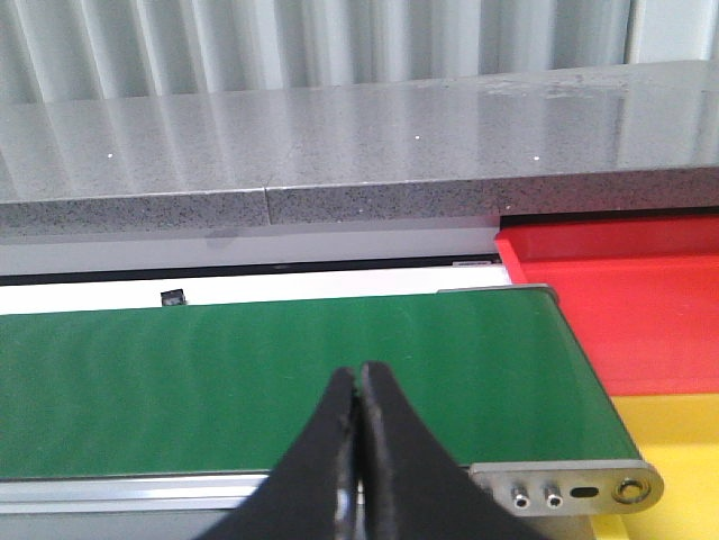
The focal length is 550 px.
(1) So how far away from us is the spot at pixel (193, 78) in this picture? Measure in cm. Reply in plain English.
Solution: From the viewpoint of this photo, the spot at pixel (193, 78) is 117.7 cm away.
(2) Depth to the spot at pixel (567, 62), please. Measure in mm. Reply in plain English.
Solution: The distance between the lens and the spot at pixel (567, 62) is 1084 mm.
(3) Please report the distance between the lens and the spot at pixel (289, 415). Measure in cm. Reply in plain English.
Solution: The spot at pixel (289, 415) appears at a camera distance of 28.0 cm.
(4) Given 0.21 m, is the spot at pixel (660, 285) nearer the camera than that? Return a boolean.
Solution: False
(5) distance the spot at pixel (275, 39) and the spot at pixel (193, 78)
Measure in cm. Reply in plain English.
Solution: The vector from the spot at pixel (275, 39) to the spot at pixel (193, 78) has a length of 20.2 cm.
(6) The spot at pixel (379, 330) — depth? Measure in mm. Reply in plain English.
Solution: The distance from the camera to the spot at pixel (379, 330) is 342 mm.
